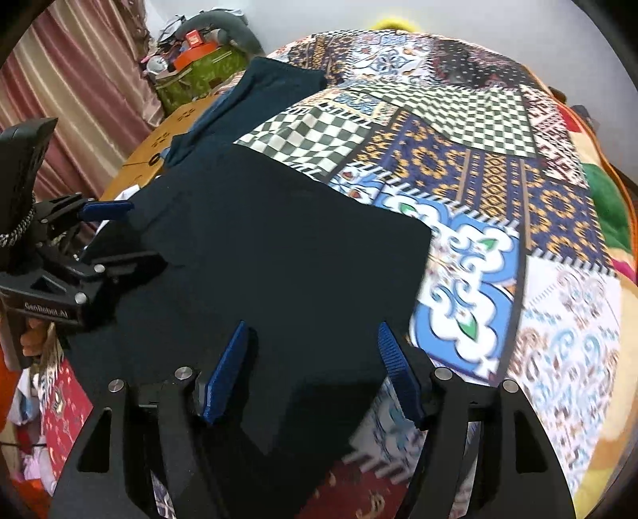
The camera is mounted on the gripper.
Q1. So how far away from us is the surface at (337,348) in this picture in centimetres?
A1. ~11.7 centimetres.

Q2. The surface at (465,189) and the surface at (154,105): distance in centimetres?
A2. ~201.5 centimetres.

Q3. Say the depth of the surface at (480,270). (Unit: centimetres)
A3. ~15.1 centimetres.

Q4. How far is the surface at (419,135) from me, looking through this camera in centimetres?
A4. ~23.3 centimetres.

